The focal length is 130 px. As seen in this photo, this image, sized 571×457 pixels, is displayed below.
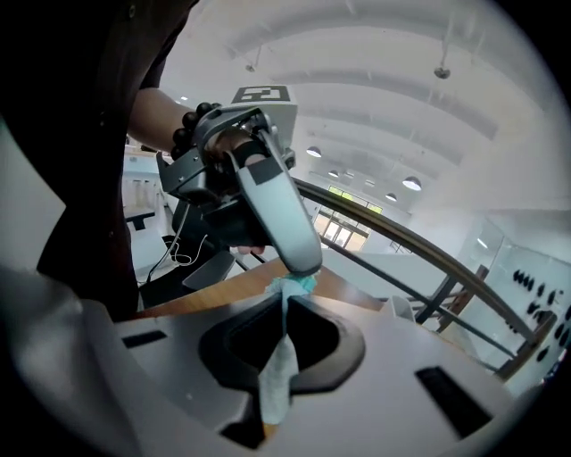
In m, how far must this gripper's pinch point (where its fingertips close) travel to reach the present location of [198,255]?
0.813

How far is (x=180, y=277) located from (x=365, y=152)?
5982mm

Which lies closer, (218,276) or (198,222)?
(218,276)

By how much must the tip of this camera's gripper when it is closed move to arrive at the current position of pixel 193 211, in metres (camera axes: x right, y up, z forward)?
(-0.537, 0.131, 0.593)

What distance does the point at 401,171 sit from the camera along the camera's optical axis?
155.71 inches

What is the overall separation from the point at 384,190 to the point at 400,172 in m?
1.688

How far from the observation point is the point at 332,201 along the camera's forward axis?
2.124 ft

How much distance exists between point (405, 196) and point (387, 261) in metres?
5.573

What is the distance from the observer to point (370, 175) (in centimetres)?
549.0

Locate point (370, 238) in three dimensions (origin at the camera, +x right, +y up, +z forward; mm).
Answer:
(4410, -706, 6230)

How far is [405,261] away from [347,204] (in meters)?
1.924

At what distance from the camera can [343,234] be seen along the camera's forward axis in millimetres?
7244

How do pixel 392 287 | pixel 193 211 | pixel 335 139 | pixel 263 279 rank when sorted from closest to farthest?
1. pixel 263 279
2. pixel 193 211
3. pixel 392 287
4. pixel 335 139

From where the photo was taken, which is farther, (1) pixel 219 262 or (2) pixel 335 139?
(2) pixel 335 139

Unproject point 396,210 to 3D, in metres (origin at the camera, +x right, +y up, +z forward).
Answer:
(5.549, 0.744, 5.545)

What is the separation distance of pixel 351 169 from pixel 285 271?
23.309 ft

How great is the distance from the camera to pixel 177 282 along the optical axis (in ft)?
1.640

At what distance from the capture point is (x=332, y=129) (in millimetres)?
4110

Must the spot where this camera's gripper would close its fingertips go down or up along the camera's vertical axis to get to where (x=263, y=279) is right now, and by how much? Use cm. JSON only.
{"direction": "down", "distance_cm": 9.9}

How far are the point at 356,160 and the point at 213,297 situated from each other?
21.500 feet

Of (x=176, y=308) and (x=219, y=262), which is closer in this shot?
(x=176, y=308)

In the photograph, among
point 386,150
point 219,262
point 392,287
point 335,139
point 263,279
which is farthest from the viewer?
point 335,139

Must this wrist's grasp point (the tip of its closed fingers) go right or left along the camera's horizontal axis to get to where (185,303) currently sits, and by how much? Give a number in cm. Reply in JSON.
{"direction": "left", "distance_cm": 18.8}

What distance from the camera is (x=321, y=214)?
25.567ft

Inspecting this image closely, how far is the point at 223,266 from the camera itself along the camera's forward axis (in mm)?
452

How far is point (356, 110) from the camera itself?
275.2cm

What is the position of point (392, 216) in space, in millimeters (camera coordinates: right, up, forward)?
(5333, 433, 5657)
